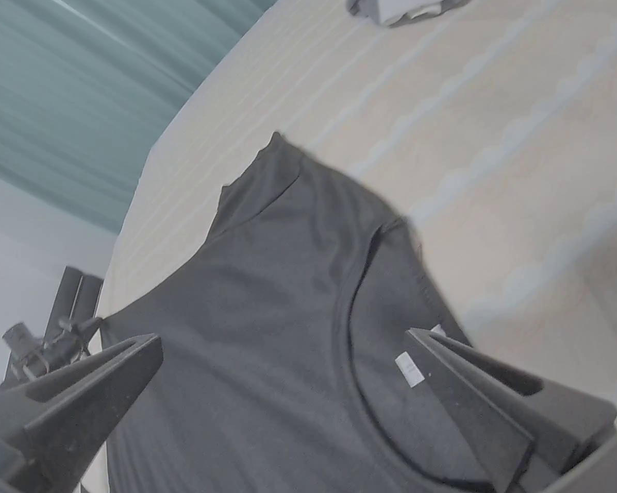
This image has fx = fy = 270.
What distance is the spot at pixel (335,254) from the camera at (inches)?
8.3 in

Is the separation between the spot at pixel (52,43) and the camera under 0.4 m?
No

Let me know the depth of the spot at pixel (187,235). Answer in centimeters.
42.8 cm

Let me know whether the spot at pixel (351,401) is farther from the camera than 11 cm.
Yes

